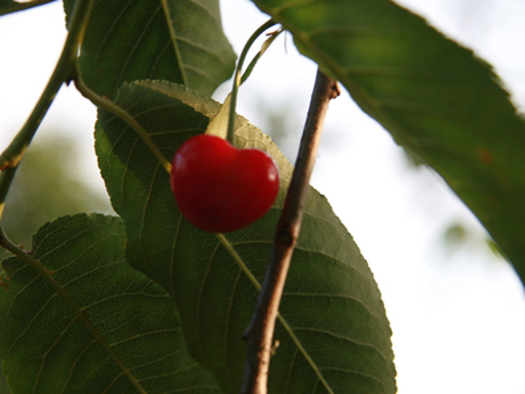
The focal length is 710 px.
Q1. I'm curious how wide the red cherry is. I need it in meters. A rough figure will do.
A1. I'd say 0.02 m.

Q2. How far does the camera sit from the cherry fruit stem at (239, 76), in meters? A rough figure will do.
A2. Depth: 0.15 m.

Q3. Measure how far the red cherry at (222, 184) and the cherry fruit stem at (239, 76) are from each other. I need it in meters. A rough figure will do.
A3. That's roughly 0.03 m.

